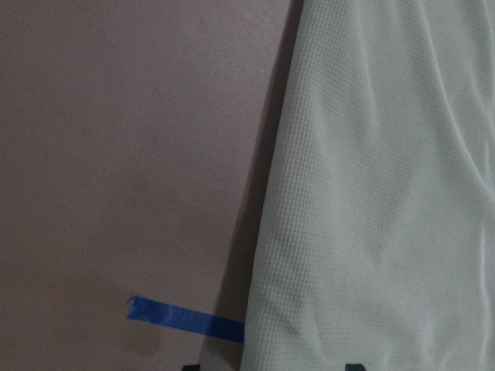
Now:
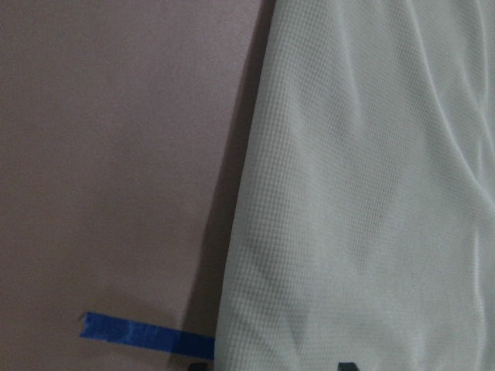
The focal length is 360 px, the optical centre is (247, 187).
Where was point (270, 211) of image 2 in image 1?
[296, 207]
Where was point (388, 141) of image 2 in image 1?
[402, 143]
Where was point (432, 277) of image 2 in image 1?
[441, 272]
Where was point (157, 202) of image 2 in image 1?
[195, 198]
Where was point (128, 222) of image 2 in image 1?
[170, 216]
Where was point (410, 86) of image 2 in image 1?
[422, 92]
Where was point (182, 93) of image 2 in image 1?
[218, 99]
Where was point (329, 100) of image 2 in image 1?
[348, 105]
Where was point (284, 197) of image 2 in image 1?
[308, 195]
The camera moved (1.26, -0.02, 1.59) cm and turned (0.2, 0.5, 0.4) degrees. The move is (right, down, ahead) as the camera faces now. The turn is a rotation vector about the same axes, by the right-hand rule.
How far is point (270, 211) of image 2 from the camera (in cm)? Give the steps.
In image 1: (296, 207)
Lens distortion: small
Without the rotation = (296, 207) rotated by (-0.2, -0.5, -0.4) degrees = (293, 208)
Parallax in x = 293 - 270 = 23 px
Pixels from centre = 293 - 247 = 46 px
Depth = (focal length * move right - pixels from centre * move ahead) / parallax = (360 * 1.26 - 46 * 1.59) / 23 = (453.6 - 73.14) / 23 = 380.46 / 23 = 16.5 cm
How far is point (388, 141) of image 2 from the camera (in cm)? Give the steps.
In image 1: (402, 143)
Lens distortion: small
Without the rotation = (402, 143) rotated by (-0.2, -0.5, -0.4) degrees = (398, 143)
Parallax in x = 398 - 388 = 10 px
Pixels from centre = 398 - 247 = 151 px
Depth = (focal length * move right - pixels from centre * move ahead) / parallax = (360 * 1.26 - 151 * 1.59) / 10 = (453.6 - 240.09) / 10 = 213.51 / 10 = 21.4 cm
